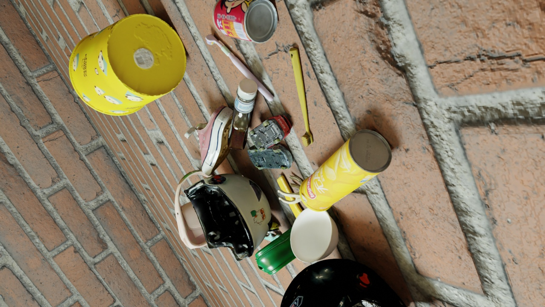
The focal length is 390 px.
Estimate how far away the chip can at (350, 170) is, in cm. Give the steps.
Edge pixels: (307, 208), (384, 137)
Physical size across the line of sight ≈ 17.4 cm
Size in the image = sqrt((384 - 307)^2 + (208 - 137)^2) = 105 px
Depth = focal length * physical size / size in the image = 390 * 17.4 / 105 = 64.6 cm
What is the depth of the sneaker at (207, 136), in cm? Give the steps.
Edge pixels: (227, 106), (207, 175)
Physical size across the line of sight ≈ 17.6 cm
Size in the image = sqrt((227 - 207)^2 + (175 - 106)^2) = 72 px
Depth = focal length * physical size / size in the image = 390 * 17.6 / 72 = 95.3 cm
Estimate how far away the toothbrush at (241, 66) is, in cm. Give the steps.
Edge pixels: (206, 35), (273, 98)
Physical size across the line of sight ≈ 17.8 cm
Size in the image = sqrt((273 - 206)^2 + (98 - 35)^2) = 92 px
Depth = focal length * physical size / size in the image = 390 * 17.8 / 92 = 75.5 cm
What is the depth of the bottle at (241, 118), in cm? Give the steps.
Edge pixels: (249, 79), (234, 149)
Physical size across the line of sight ≈ 14.7 cm
Size in the image = sqrt((249 - 234)^2 + (149 - 79)^2) = 72 px
Depth = focal length * physical size / size in the image = 390 * 14.7 / 72 = 79.6 cm
